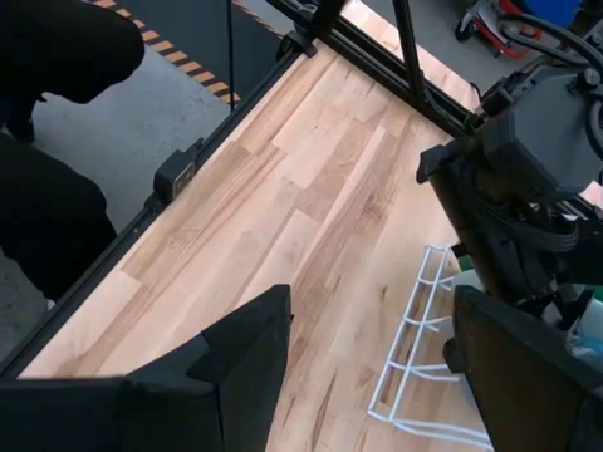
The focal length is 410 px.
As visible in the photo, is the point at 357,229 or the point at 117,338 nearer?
the point at 117,338

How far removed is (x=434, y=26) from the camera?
2.23 meters

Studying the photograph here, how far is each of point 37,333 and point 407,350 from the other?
44.2 cm

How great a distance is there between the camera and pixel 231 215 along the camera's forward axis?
552 mm

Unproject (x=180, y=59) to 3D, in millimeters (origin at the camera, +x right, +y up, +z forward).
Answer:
(-414, 573, 1433)

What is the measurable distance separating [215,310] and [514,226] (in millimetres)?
356

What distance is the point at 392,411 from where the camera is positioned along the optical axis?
0.52m

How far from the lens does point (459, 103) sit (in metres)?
0.81

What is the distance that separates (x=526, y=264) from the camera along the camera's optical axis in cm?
26.7

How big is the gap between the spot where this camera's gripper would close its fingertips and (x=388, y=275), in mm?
505

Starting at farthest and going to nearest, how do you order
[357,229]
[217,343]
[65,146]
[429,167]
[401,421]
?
[65,146] → [357,229] → [401,421] → [429,167] → [217,343]

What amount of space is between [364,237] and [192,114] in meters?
0.97

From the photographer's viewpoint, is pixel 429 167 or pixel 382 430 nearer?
pixel 429 167

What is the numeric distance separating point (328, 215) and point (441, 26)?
83.95 inches

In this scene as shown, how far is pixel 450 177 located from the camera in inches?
10.96

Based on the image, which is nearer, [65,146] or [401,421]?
[401,421]

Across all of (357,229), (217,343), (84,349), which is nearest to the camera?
(217,343)

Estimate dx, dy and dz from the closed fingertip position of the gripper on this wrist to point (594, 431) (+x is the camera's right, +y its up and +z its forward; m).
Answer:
(0.021, -0.009, -0.055)

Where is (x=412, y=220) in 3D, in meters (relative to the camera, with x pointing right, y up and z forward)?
(0.183, 0.009, 0.654)

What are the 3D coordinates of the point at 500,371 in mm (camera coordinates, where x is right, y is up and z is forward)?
(39, -28, 76)

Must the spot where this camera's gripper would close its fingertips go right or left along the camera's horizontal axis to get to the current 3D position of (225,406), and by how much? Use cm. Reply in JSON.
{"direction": "left", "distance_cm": 3.0}

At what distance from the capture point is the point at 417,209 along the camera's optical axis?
2.188ft

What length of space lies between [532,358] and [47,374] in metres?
0.47

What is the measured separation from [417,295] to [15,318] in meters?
0.95

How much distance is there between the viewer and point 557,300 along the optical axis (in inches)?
10.94

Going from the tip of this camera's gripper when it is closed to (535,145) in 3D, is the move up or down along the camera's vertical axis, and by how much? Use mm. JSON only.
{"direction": "up", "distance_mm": 62}

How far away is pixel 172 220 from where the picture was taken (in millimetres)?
522
